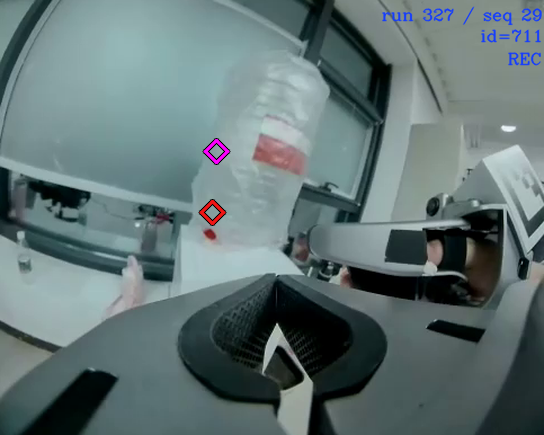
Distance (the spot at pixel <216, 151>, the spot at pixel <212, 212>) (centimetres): 12.8
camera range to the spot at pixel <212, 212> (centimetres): 34.9
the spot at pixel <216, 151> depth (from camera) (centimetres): 32.0
